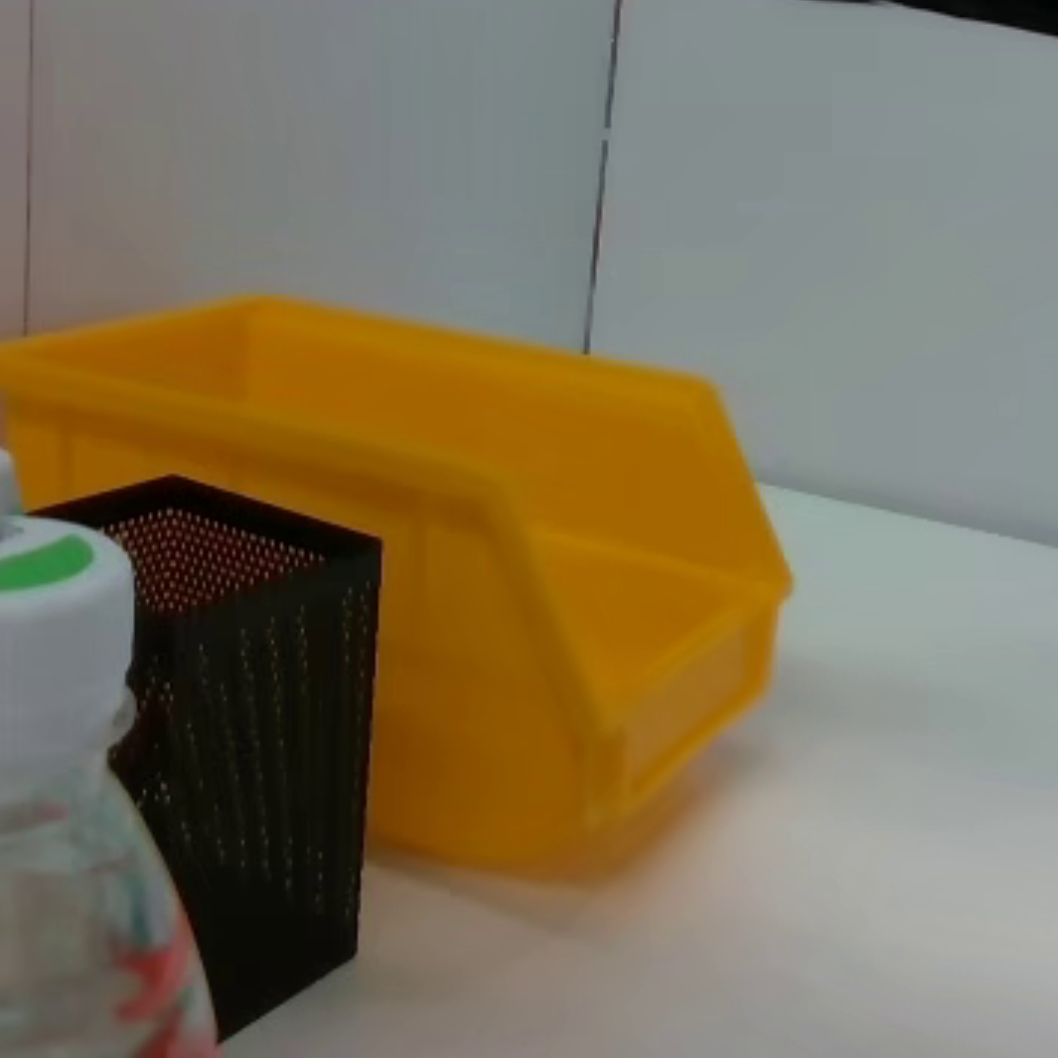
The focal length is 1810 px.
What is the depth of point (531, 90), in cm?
86.6
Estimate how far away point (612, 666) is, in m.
0.594
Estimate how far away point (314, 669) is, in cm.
41.6
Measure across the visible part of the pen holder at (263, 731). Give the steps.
Actual span ≈ 12.5 cm
Edges: (196, 480), (335, 967)
Span in the image = √((335 − 196)² + (967 − 480)²) = 506 px
